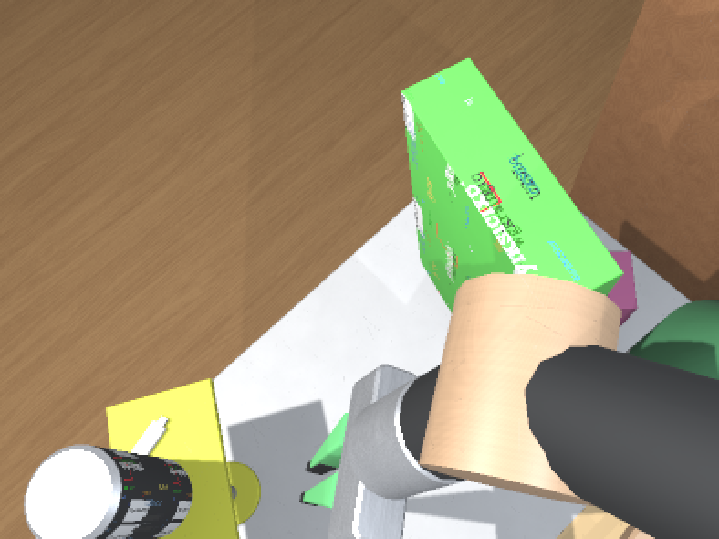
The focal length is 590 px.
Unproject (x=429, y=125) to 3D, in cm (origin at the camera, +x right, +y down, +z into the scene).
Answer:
(5.0, -9.9, 41.3)

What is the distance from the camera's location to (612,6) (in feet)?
6.217

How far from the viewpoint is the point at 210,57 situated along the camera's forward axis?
6.681 ft

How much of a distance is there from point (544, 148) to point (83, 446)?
159.3 cm

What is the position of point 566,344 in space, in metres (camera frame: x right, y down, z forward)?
(0.093, 0.034, 0.256)

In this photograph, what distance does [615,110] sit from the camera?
1061 mm

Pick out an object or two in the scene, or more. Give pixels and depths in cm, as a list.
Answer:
- can (104, 497): 38.6 cm
- box (489, 192): 38.7 cm

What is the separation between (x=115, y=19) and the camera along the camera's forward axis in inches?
84.89

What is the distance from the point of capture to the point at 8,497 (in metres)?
1.566

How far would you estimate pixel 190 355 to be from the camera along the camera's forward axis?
5.398 feet

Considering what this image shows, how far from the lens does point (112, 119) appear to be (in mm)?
1994

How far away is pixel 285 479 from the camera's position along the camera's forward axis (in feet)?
2.073
